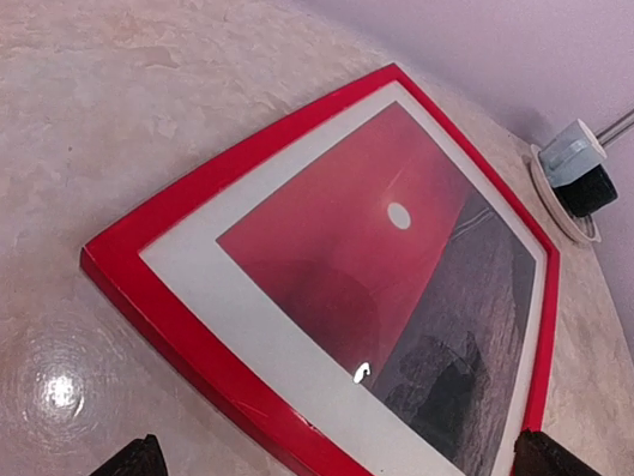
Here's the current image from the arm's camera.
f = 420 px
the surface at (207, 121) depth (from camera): 29.6 cm
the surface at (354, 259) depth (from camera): 29.7 cm
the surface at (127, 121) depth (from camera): 25.7 cm
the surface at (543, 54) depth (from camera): 58.1 cm
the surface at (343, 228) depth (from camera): 30.6 cm
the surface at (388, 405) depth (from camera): 25.1 cm
